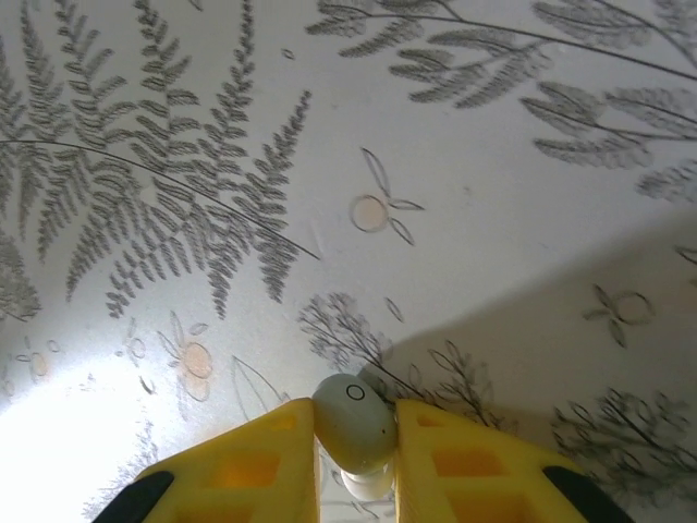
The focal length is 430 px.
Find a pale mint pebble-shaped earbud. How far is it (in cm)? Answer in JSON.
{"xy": [354, 424], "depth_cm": 8.8}
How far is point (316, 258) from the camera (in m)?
0.099
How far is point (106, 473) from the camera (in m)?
0.147
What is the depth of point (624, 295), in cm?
7.4
